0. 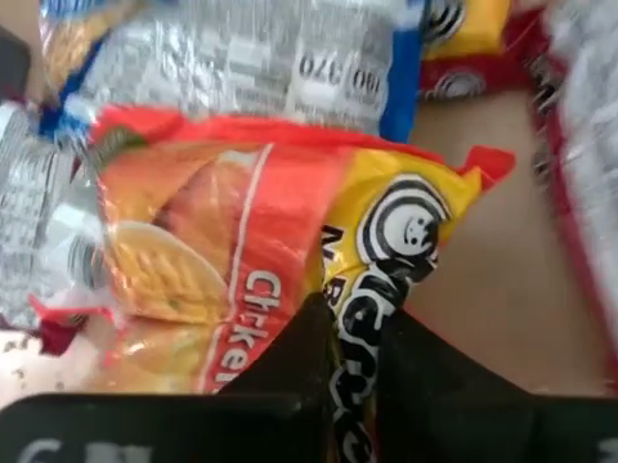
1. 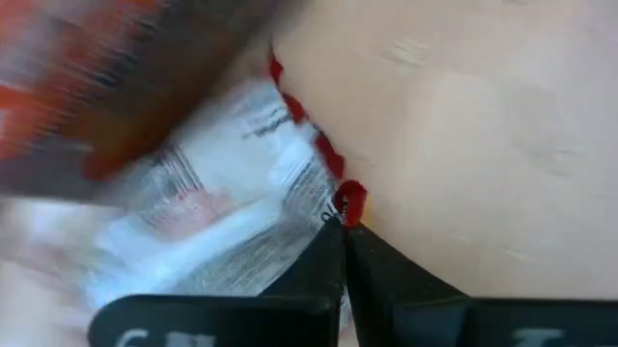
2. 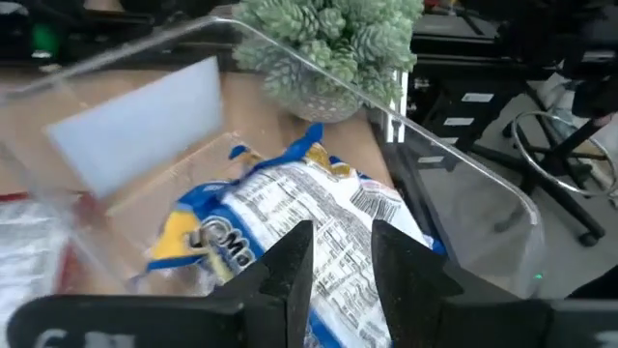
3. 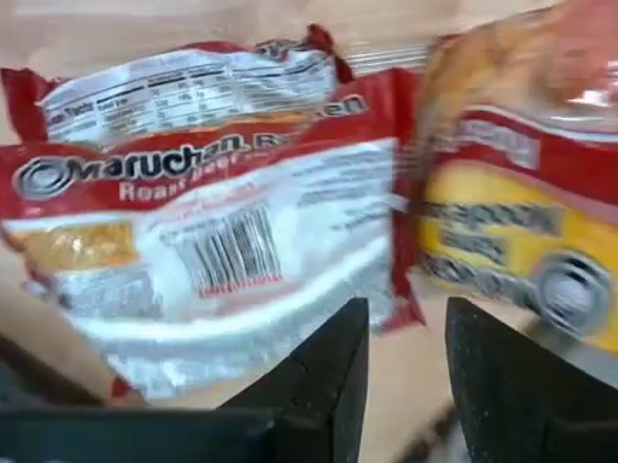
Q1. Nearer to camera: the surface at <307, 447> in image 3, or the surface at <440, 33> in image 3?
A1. Closer: the surface at <307, 447> in image 3

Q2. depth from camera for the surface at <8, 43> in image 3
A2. It's roughly 20.6 cm from the lens.

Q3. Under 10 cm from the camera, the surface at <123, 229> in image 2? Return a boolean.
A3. False

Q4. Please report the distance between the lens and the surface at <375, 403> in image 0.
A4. The depth is 8.6 cm.

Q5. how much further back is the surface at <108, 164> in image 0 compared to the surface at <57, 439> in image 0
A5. Just about 8.7 cm.

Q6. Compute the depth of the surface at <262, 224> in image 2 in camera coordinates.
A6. About 15.3 cm.

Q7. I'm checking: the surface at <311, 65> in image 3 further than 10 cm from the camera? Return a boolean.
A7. True

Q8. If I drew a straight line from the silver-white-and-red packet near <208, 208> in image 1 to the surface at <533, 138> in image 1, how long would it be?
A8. 13.3 cm

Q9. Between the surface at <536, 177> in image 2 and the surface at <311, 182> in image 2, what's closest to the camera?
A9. Pretty sure it's the surface at <311, 182> in image 2.

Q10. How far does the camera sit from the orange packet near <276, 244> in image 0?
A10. Roughly 9.8 cm from the viewpoint.

